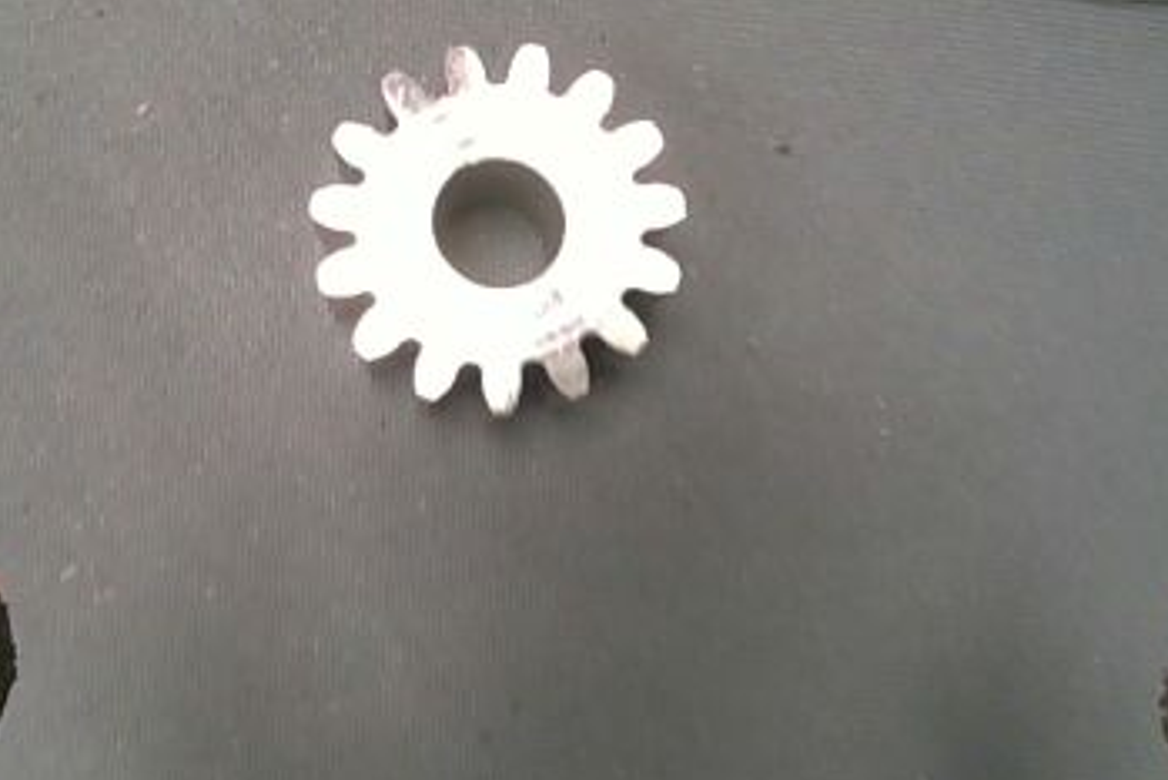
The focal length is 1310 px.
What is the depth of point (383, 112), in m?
0.171
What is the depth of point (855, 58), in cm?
17.5
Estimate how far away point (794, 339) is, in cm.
17.0
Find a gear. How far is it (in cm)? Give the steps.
Position in the image: (530, 132)
Edge pixels: (492, 80), (508, 414)
Apparent size = √((508 - 492)² + (414 - 80)²) = 334 px
Real size ≈ 3.8 cm
Distance from the camera = focal length × real size / apparent size = 1310 × 3.8 / 334 = 14.9 cm
